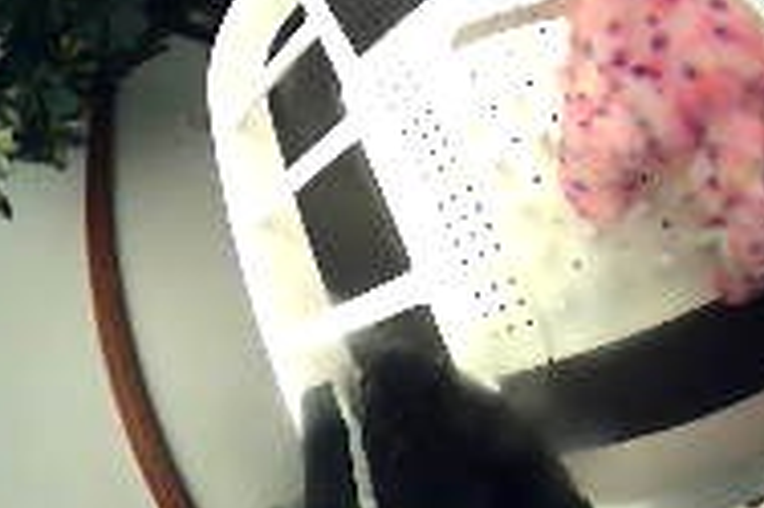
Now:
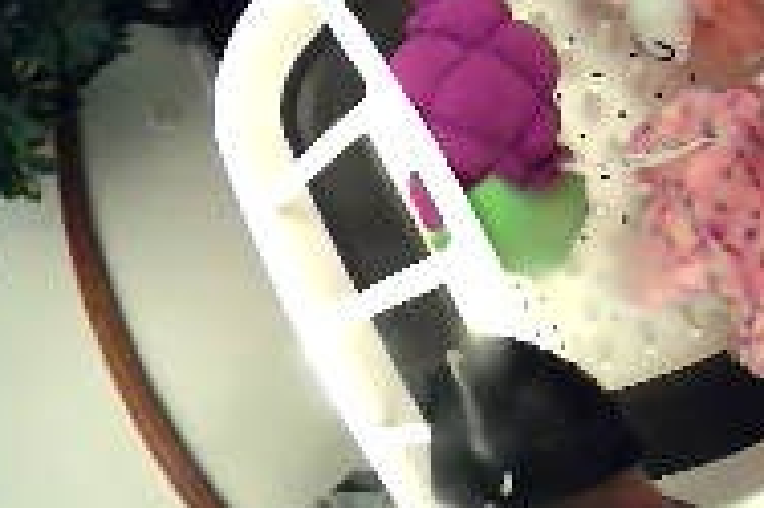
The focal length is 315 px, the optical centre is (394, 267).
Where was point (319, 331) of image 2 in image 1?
[252, 229]
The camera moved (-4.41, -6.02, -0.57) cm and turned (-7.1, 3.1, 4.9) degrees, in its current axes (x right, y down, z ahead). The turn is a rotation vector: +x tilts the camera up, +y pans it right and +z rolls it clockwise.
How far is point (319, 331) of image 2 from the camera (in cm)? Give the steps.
Same point in image 1: (252, 229)
Lens distortion: too large to triangulate
Depth by eye ≈ 14.4 cm
